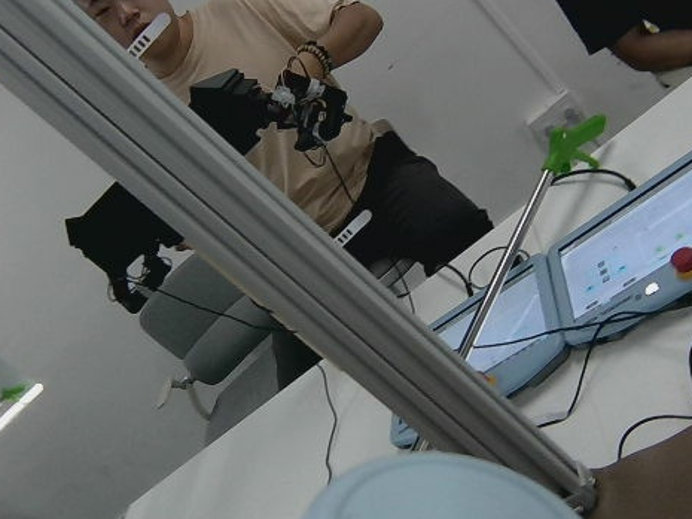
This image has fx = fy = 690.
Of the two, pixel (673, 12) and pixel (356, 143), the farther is pixel (356, 143).
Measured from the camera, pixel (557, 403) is 33 in away.
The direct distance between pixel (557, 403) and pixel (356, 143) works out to 35 in.
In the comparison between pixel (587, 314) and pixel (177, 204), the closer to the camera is pixel (177, 204).
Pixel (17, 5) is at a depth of 16 in.
